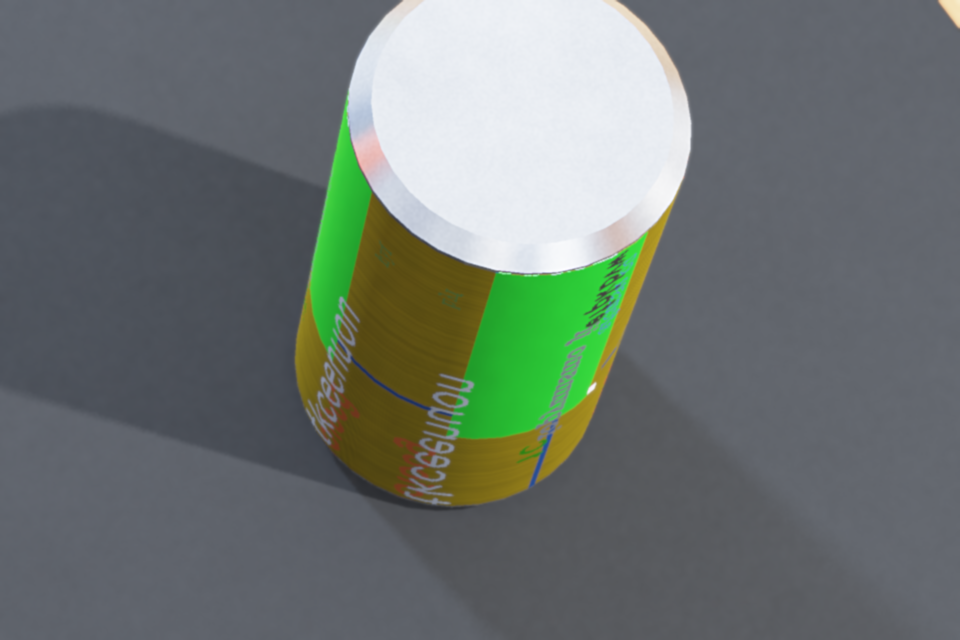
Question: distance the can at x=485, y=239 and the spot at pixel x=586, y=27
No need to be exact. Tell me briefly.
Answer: ~5 centimetres

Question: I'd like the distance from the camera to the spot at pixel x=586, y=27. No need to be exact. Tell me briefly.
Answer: Around 77 centimetres.

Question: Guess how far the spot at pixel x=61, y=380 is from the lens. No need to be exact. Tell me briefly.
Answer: 86 centimetres.

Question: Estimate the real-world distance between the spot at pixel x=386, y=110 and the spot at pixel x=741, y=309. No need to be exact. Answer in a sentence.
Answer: It's about 15 centimetres.

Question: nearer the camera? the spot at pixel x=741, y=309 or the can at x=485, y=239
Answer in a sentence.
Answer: That's the can at x=485, y=239.

